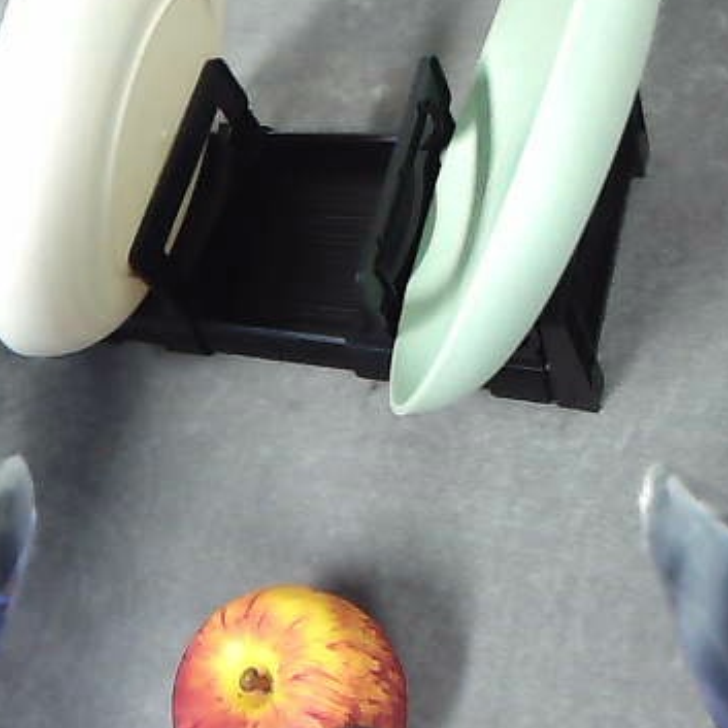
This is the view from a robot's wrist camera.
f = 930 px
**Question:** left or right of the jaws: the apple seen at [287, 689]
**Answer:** Should be left.

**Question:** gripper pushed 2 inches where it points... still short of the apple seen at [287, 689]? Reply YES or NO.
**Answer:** YES.

